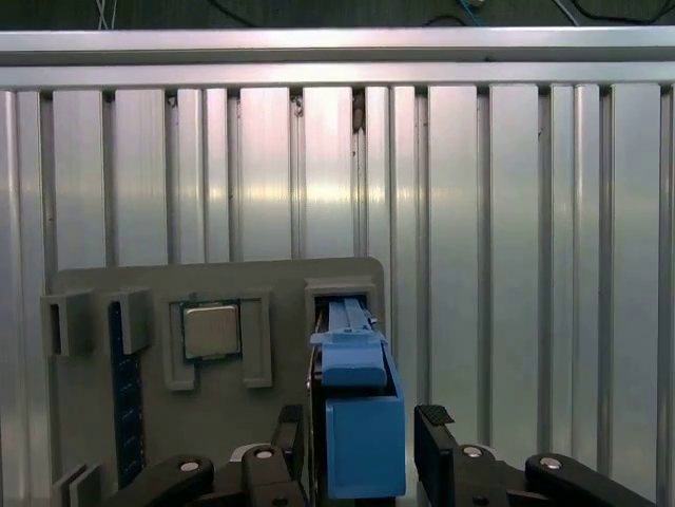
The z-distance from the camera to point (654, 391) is 273 mm.
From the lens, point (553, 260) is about 271 mm away.
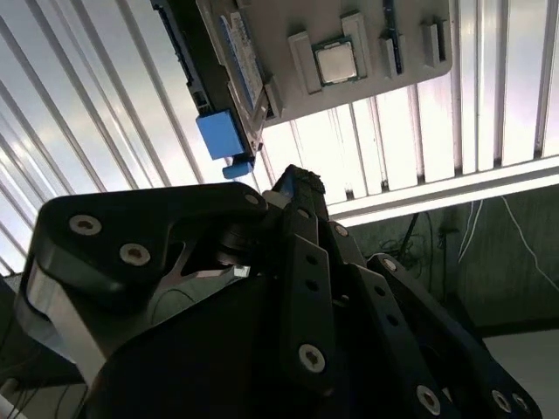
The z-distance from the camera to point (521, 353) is 1599 mm.
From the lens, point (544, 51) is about 312 mm away.
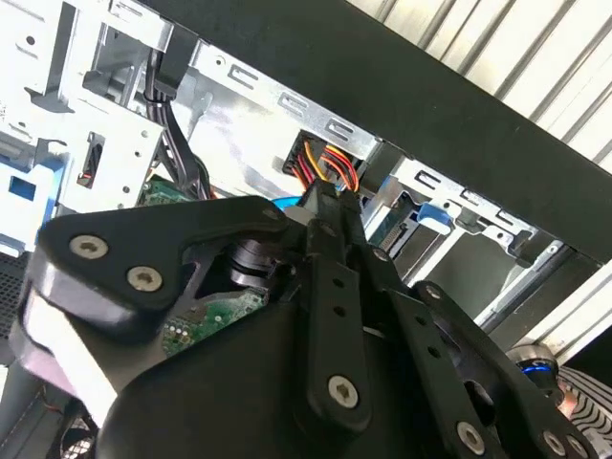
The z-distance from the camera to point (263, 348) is 73 mm.
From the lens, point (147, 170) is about 175 mm away.
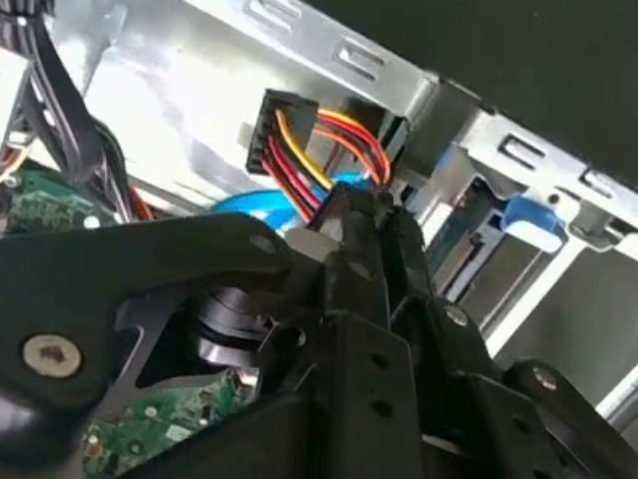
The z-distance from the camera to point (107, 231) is 95 mm.
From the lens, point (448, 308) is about 128 mm away.
